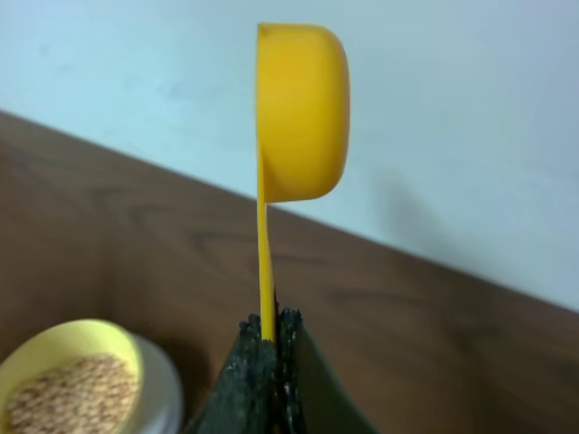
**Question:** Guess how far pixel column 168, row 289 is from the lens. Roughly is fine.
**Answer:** 453 mm or so.

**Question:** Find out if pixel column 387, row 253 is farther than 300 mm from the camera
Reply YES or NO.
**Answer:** YES

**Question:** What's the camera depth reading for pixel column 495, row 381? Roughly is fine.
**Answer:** Maybe 381 mm.

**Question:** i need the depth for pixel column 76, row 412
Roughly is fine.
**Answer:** Depth: 303 mm.

